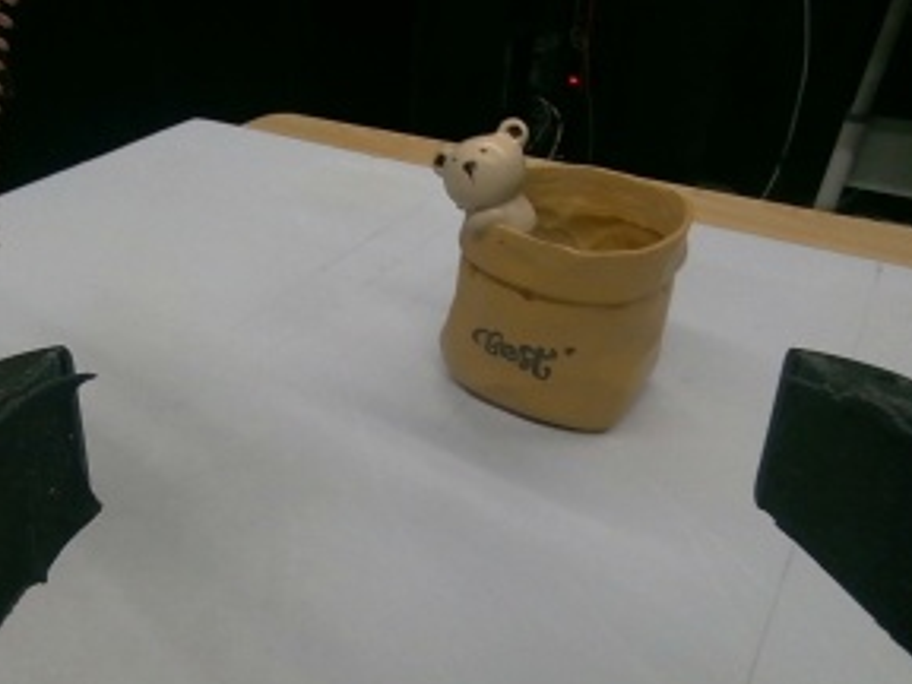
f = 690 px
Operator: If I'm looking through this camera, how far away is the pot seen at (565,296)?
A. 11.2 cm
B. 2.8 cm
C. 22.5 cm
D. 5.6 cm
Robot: C
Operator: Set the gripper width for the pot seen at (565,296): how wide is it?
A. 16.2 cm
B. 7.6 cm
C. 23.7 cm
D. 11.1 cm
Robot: B
